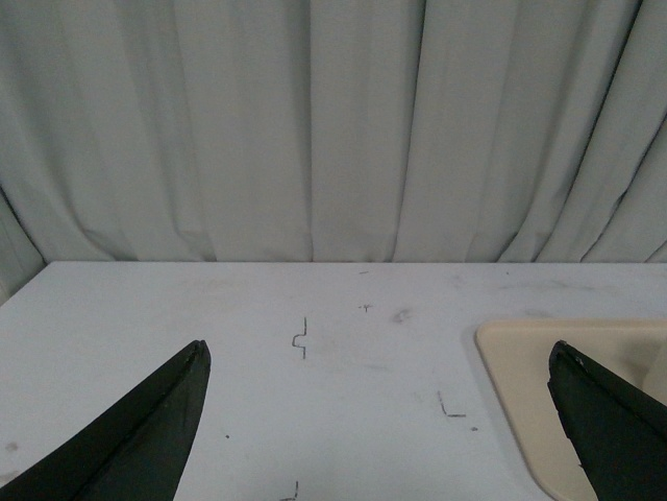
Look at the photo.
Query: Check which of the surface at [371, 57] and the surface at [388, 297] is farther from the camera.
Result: The surface at [388, 297].
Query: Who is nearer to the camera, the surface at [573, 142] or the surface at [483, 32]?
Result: The surface at [483, 32].
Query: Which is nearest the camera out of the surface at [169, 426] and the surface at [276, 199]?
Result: The surface at [169, 426].
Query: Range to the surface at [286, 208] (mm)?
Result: Approximately 554 millimeters.
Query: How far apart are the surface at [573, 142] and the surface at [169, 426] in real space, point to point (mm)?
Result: Approximately 566 millimeters.
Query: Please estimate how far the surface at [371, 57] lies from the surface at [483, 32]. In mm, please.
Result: Approximately 118 millimeters.
